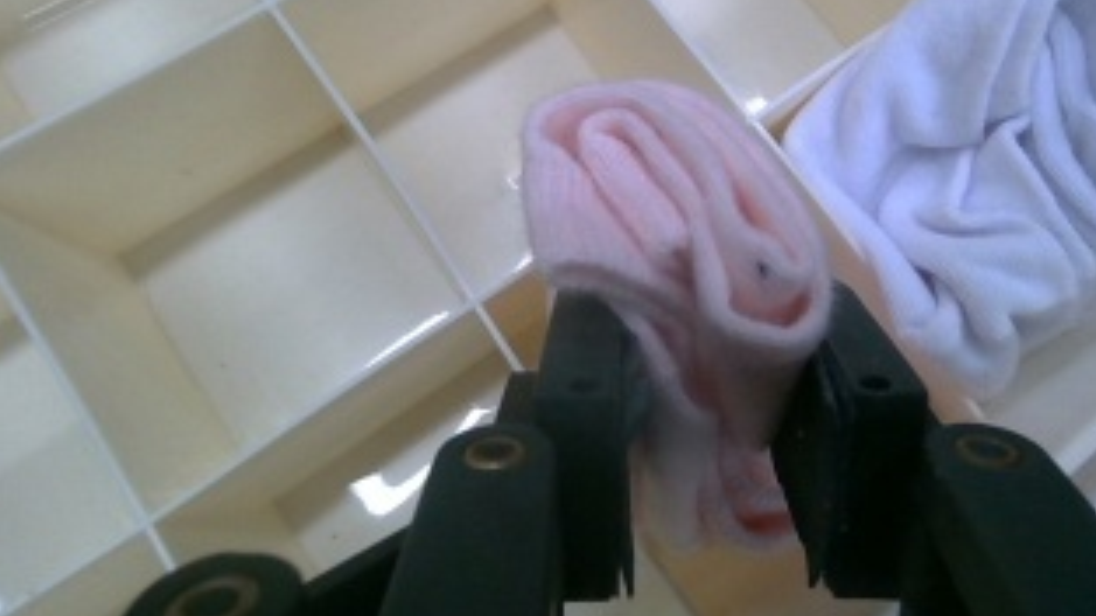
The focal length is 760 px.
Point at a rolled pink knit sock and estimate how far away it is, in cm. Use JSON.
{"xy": [681, 236], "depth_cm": 8.6}
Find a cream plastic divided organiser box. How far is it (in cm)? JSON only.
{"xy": [320, 180], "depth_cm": 16.9}
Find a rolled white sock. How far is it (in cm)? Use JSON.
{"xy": [1010, 159], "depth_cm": 12.2}
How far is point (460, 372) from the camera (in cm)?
16.3
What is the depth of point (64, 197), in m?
0.135
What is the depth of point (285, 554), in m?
0.149
